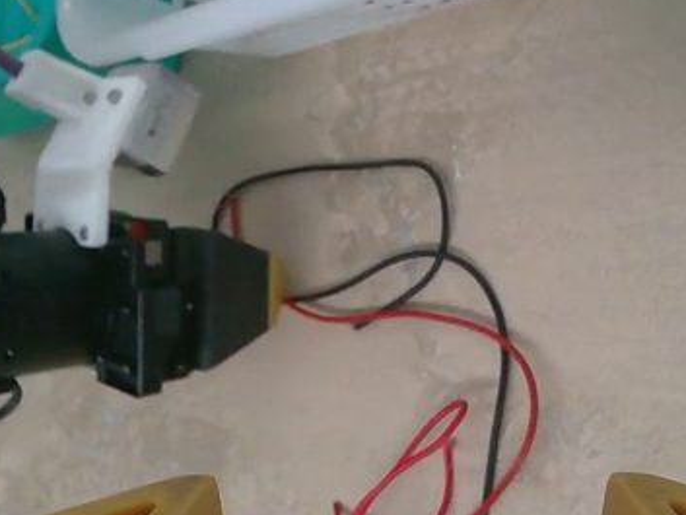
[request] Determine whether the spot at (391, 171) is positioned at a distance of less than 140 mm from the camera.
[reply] No.
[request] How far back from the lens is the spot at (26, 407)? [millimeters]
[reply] 515 mm.
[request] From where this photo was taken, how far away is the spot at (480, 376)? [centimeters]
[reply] 31.9 cm.
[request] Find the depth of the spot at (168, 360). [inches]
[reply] 12.3 in.
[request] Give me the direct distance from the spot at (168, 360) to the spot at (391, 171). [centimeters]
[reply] 13.2 cm.
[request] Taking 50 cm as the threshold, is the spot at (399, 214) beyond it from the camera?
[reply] No.
